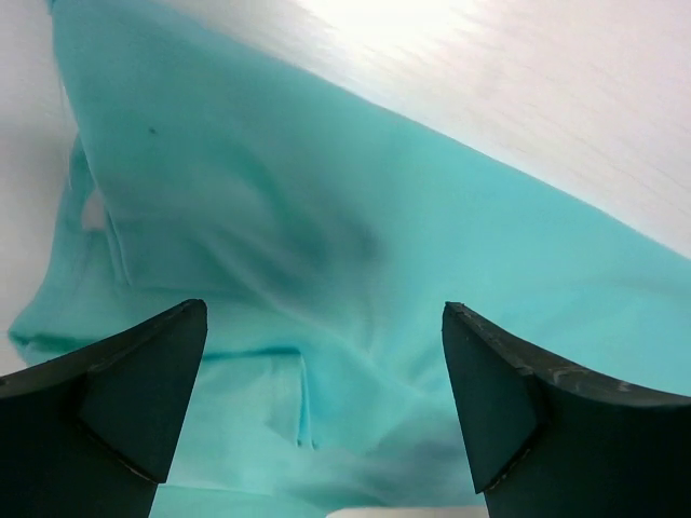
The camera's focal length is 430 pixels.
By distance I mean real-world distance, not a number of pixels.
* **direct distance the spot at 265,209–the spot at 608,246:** 208 mm
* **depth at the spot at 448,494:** 406 mm
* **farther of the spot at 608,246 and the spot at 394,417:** the spot at 394,417
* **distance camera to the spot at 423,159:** 196 mm
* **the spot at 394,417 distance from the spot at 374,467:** 67 mm
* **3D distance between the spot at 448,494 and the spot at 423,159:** 350 mm
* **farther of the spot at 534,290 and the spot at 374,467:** the spot at 374,467
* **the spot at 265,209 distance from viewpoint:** 194 mm
